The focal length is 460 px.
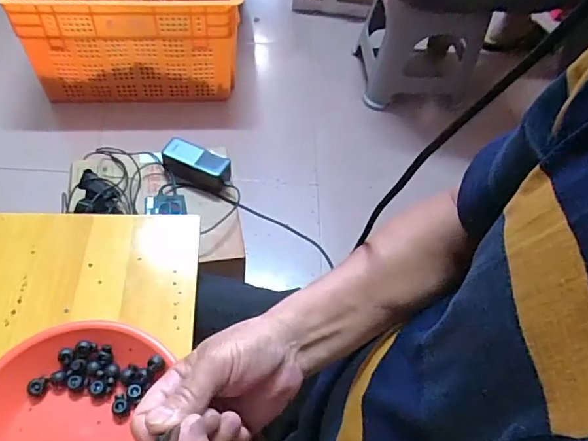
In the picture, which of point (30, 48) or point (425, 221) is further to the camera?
point (30, 48)

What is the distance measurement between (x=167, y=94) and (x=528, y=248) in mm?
1221

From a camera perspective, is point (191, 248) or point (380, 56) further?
point (380, 56)

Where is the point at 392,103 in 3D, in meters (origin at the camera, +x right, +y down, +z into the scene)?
(0.284, -0.343, 1.422)

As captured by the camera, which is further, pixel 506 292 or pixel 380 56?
pixel 380 56

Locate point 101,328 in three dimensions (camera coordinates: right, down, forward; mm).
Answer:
(-182, 102, 416)

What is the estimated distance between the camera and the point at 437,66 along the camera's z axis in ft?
4.613

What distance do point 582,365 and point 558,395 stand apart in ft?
0.059

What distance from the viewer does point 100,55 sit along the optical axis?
47.04 inches

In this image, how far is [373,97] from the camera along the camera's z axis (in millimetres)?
1401

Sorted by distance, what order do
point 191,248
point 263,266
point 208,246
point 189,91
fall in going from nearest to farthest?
point 191,248
point 208,246
point 263,266
point 189,91

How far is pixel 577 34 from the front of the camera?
3.926 feet

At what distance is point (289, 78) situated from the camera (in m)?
1.653

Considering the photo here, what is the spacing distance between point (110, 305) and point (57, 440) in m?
0.129

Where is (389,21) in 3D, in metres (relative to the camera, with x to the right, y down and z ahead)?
(0.247, -0.523, 1.285)

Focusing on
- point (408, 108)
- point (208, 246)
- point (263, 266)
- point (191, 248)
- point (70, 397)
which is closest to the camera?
point (70, 397)

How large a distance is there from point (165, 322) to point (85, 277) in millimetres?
103

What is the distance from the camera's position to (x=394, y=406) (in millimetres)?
322

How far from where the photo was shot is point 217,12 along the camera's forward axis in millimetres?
1136

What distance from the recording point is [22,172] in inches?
44.87

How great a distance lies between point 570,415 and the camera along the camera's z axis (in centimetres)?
20.5

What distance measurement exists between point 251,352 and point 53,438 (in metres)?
0.219

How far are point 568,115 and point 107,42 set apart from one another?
1.160 metres
